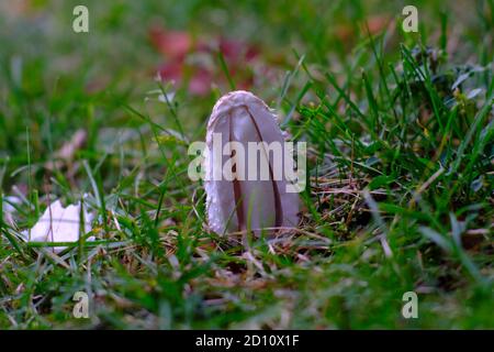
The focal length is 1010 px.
Quick check: width of the white fungus gills near [246, 176] (cm)? -> 4.4
I'm curious how long the small white object on ground near [60, 226] is. Use cm. -> 4.0
Before I go further, how long is the white fungus gills near [246, 176] (cm)? -> 7.2
How much distance lies between the white fungus gills near [246, 176] and the small white object on ground near [60, 226], point to point (cm)? -> 12.1
